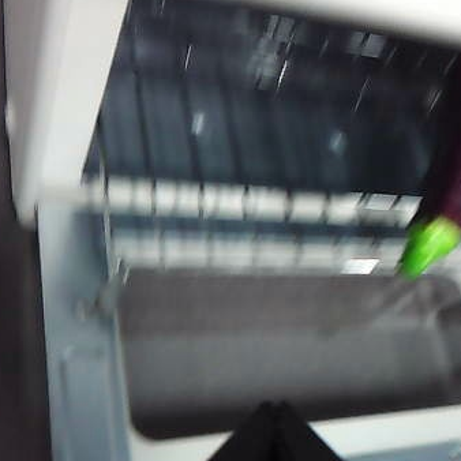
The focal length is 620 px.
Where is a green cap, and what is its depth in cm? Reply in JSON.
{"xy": [431, 239], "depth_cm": 32.1}
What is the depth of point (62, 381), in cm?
27.3
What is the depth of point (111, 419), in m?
0.274
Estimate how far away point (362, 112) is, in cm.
44.2
